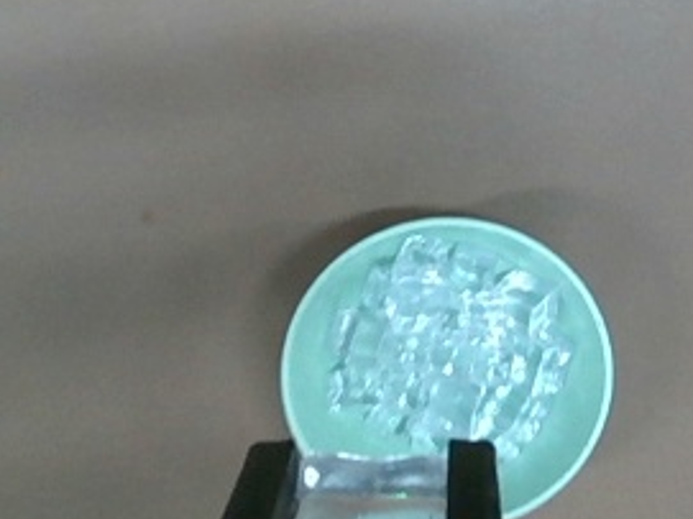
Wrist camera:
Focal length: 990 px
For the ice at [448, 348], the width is 4 inches.
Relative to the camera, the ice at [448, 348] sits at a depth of 17 inches.
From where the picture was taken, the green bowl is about 17 inches away.
